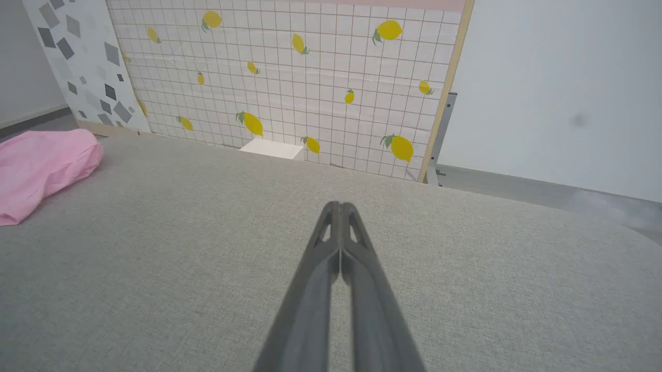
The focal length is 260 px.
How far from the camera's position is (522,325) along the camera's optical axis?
0.724 ft

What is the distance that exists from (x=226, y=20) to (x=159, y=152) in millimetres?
621

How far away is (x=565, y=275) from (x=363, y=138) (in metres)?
0.727

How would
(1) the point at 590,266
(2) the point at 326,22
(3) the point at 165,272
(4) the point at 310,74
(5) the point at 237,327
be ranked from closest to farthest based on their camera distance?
(5) the point at 237,327 → (3) the point at 165,272 → (1) the point at 590,266 → (2) the point at 326,22 → (4) the point at 310,74

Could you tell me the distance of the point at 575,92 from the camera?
80.6 cm

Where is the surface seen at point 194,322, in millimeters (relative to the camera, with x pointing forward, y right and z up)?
(212, -114, -116)

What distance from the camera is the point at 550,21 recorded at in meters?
0.735

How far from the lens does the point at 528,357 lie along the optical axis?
19.9cm

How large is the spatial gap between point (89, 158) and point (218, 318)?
36.1 centimetres

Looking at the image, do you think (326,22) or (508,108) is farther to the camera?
(508,108)

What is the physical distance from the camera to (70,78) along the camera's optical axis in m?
1.203

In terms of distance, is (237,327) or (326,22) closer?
(237,327)

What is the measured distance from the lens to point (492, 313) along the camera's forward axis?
0.754ft

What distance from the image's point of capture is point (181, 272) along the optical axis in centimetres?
25.1

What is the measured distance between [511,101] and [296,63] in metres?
0.761

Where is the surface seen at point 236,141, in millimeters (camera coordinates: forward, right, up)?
(1113, -405, 190)

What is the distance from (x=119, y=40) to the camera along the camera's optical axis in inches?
39.62

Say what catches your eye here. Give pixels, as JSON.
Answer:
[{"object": "garment", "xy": [41, 166]}]
